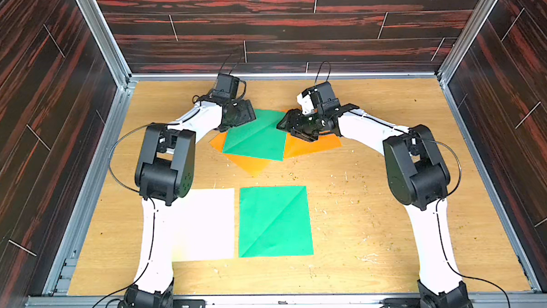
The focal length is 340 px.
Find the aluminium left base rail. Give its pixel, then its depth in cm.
(59, 283), 82.2 cm
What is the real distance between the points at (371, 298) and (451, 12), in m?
0.862
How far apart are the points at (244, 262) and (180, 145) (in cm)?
40.1
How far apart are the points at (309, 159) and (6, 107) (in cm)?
76.1
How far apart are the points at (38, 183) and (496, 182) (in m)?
1.247
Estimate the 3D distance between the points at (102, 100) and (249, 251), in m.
0.711
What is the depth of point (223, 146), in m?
1.038
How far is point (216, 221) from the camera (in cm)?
89.2
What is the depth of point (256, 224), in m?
0.897
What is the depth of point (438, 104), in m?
1.168
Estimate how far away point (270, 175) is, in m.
0.987
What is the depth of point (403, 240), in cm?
86.4
